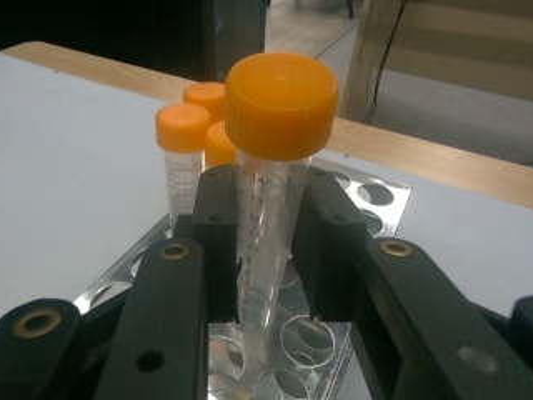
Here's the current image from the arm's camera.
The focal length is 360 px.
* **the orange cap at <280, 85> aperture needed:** 19 millimeters
